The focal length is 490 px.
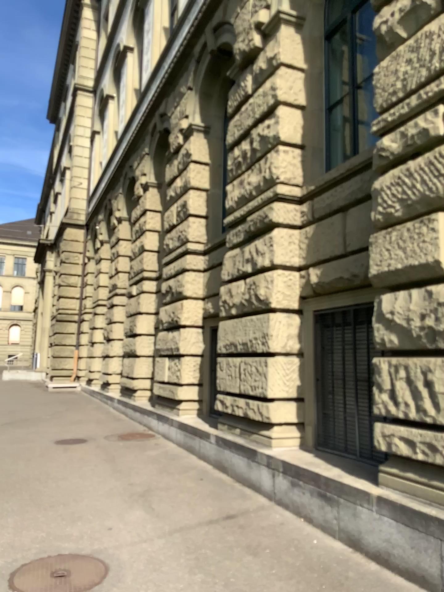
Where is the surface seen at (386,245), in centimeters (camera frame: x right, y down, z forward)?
(130, -35, 383)

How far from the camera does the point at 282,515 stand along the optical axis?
14.6ft

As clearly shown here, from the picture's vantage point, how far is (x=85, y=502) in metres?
4.61

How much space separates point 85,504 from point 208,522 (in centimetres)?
121

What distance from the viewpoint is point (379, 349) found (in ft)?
12.8

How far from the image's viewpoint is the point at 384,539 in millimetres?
3465

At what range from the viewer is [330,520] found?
4027 mm

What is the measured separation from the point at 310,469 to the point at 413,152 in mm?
2811

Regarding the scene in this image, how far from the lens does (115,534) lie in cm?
397

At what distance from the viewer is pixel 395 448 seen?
12.0 feet

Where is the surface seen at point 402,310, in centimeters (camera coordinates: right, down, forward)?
(136, 15, 365)

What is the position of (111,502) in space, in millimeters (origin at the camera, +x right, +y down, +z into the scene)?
(-1045, 2014, 4621)

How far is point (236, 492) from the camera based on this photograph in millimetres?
4910

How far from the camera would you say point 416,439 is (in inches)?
137
